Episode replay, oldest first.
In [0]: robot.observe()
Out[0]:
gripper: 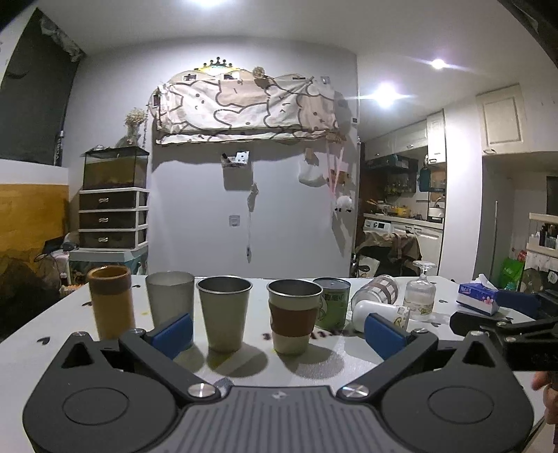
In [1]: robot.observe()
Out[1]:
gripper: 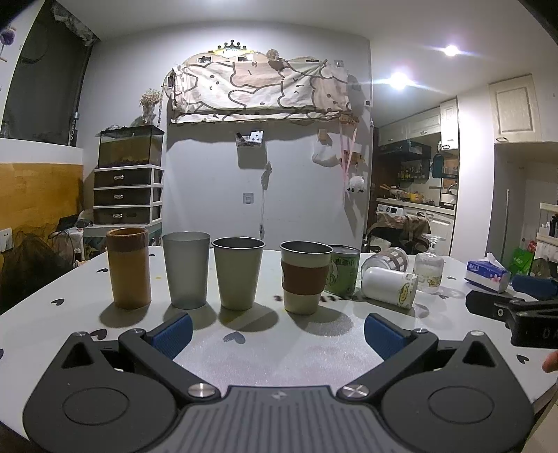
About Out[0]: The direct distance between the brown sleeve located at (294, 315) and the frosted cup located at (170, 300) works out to 17.2 cm.
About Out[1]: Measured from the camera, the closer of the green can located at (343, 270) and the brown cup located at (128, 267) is the brown cup.
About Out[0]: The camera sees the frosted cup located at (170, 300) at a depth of 33.2 cm.
